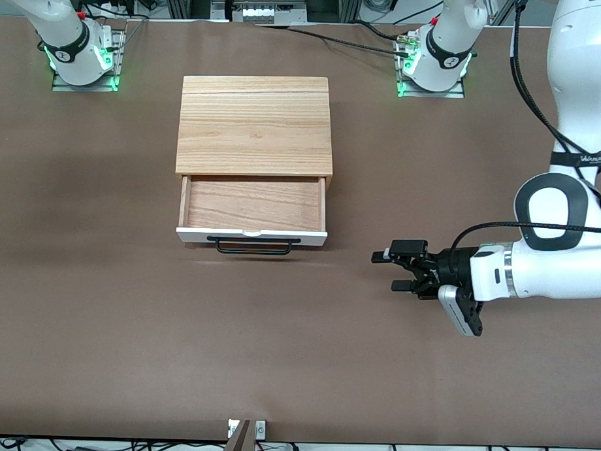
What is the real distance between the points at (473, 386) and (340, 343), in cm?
32.1
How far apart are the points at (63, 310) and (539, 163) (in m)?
1.334
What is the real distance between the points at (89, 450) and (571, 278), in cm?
97.9
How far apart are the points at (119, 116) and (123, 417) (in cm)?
80.9
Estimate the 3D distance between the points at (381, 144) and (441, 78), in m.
0.256
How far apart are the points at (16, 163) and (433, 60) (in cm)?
119.2
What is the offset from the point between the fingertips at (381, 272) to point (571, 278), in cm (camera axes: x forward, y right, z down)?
-23.0, 18.4, -1.2
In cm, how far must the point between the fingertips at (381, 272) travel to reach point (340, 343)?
30.4
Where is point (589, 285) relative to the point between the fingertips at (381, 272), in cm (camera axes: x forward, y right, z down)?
-23.9, 20.2, -0.3
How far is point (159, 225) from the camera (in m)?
1.129
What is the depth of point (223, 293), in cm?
107.0
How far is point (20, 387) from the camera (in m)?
0.996
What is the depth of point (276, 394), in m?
0.991
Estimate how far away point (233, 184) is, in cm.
102.3
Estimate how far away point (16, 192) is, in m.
1.161
